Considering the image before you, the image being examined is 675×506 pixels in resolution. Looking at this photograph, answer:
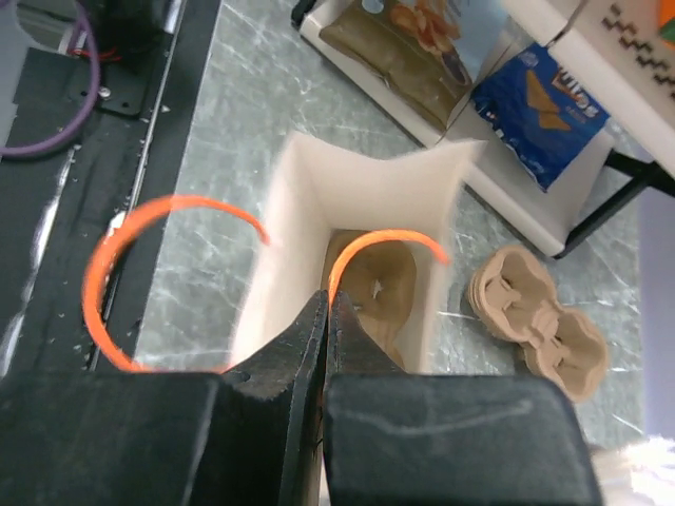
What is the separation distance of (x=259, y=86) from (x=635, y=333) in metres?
0.660

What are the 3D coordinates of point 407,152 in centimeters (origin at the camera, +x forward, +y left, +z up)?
(55.9, -8.4, 13.3)

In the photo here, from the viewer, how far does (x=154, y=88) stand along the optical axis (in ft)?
1.528

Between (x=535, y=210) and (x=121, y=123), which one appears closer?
(x=121, y=123)

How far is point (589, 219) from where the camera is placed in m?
0.568

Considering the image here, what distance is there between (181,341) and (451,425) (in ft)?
1.447

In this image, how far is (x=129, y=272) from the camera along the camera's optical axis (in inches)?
16.71

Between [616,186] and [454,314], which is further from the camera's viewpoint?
[616,186]

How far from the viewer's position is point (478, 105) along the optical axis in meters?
0.561

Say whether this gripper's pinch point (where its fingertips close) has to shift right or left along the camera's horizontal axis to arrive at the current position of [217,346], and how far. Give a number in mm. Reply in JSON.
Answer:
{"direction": "left", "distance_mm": 130}

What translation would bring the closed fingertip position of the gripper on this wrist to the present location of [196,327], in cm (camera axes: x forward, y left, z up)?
(28.5, 15.1, -6.2)

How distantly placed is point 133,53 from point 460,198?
1.438 ft

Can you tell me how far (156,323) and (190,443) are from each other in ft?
1.431

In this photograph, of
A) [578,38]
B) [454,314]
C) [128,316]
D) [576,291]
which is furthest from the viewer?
[576,291]

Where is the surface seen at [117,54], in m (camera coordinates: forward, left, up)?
(0.450, 0.250, 0.216)

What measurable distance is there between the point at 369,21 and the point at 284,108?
146 millimetres

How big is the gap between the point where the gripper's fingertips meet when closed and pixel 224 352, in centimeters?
32.7

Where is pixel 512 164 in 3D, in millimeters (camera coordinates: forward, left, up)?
(571, -230, 119)

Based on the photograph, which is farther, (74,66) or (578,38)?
(74,66)

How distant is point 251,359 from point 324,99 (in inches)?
19.53

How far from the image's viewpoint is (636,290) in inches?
25.85

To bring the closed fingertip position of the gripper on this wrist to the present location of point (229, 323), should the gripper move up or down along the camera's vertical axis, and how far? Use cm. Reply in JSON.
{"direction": "down", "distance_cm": 5.9}

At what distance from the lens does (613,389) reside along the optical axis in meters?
0.605

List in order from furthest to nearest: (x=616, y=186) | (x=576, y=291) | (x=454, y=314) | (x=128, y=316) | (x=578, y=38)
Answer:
(x=616, y=186) → (x=576, y=291) → (x=454, y=314) → (x=128, y=316) → (x=578, y=38)

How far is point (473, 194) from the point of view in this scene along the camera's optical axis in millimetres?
583

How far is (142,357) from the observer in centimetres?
41.3

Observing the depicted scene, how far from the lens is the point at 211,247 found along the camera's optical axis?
0.454 m
